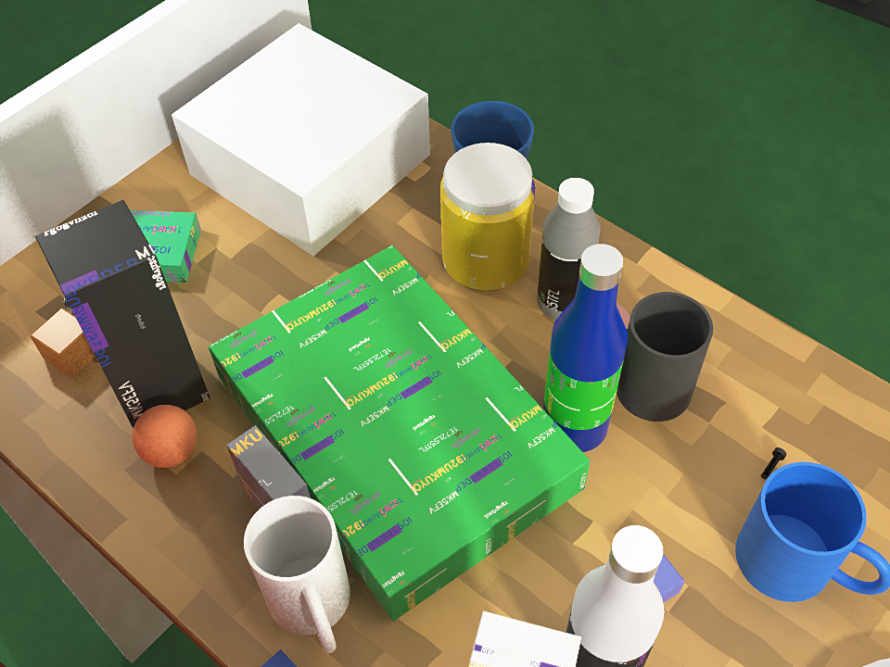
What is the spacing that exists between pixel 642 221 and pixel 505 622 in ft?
5.800

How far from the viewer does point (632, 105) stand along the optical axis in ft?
8.268

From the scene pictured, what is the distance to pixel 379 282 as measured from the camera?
3.160 feet

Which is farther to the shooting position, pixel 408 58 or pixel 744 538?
pixel 408 58

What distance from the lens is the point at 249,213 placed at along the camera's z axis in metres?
1.084

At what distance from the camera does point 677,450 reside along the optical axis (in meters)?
0.913

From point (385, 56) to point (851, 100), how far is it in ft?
3.812

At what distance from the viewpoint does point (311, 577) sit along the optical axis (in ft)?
2.421

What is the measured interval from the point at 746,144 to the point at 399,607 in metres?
1.908

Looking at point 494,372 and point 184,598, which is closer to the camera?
point 184,598

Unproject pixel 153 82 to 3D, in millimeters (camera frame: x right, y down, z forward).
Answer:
(-306, -263, 1081)

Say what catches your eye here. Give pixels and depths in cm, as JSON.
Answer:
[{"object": "bottle", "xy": [588, 351], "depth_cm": 79.4}, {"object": "box", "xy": [125, 309], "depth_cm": 81.0}]

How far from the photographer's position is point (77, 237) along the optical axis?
798 millimetres

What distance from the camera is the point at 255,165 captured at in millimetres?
1005

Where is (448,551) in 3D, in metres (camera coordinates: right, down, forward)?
(0.003, 0.171, 0.805)

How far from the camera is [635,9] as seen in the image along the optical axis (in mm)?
2735

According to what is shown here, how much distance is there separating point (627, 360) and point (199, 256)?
45.1cm
